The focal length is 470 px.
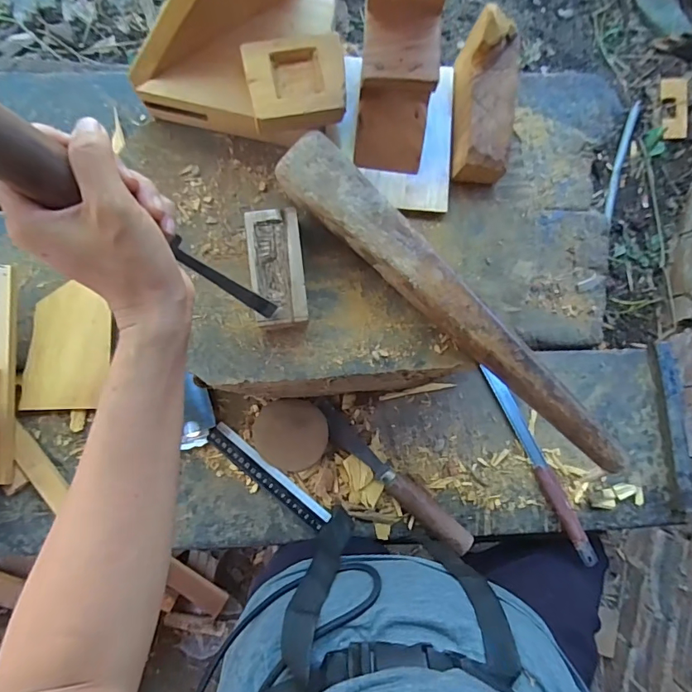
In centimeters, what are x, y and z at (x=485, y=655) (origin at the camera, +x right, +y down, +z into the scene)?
(9.7, 21.4, 32.3)

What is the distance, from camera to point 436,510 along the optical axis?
579mm

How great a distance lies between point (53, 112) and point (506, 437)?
76.2cm

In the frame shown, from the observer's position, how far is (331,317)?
45.1 centimetres

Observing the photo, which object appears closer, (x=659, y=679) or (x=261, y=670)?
(x=261, y=670)

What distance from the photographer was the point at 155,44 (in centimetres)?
38.3

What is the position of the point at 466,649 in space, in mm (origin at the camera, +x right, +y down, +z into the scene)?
(84, 211, 324)

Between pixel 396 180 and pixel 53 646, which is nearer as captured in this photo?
pixel 53 646

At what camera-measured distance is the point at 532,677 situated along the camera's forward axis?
12.66 inches

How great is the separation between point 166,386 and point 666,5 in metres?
1.830

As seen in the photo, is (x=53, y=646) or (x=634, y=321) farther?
(x=634, y=321)

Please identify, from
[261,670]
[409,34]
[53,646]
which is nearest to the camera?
[53,646]

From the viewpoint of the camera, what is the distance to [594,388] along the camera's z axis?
64.5 cm

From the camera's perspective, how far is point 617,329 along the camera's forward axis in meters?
1.279

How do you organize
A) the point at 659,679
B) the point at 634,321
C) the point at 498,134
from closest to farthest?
the point at 498,134 → the point at 659,679 → the point at 634,321

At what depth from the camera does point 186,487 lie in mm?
600

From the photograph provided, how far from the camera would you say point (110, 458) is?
10.03 inches

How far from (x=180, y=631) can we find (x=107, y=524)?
108.7cm

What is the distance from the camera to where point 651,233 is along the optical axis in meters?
1.342

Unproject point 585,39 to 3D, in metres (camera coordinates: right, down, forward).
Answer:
(0.700, -0.896, 1.363)

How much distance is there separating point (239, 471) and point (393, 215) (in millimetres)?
384

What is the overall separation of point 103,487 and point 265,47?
13.95 inches

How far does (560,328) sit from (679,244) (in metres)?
0.938
